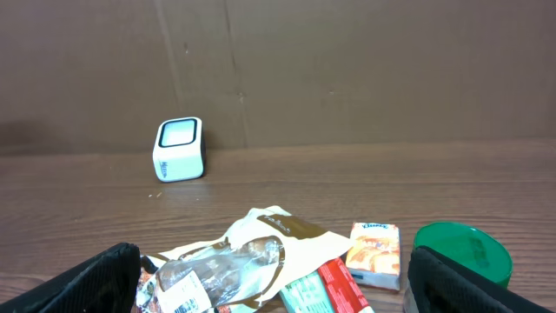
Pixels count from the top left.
> At what distance from the camera does the point at <145, 237> appear? (Unit: m) Number only.
0.396
> For the point at <54, 81> and the point at <168, 25>, whose distance to the camera is larger?
point at <54, 81>
> From where this photo was taken, how far away is the point at <372, 225>? (Unit: m) Number only.
0.336
> What's the depth of the point at <231, 236> in this frame? (Unit: m) Number only.
0.361
> 0.2m: is the point at <333, 176> farther than that from the camera?
Yes
> What's the straight distance from the point at <372, 225> over to the point at <168, 25>? (Unit: m) Number only.
0.534
> Find the depth of the point at <416, 258>. (Unit: m) Number only.
0.090
